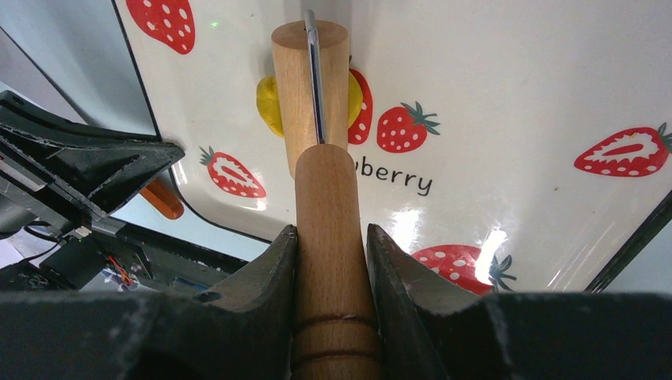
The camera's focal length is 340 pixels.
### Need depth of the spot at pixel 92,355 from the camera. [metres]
0.031

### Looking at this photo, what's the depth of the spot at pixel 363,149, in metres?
0.238

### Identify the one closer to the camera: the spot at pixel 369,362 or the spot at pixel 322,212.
spot at pixel 369,362

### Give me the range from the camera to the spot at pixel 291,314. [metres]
0.109

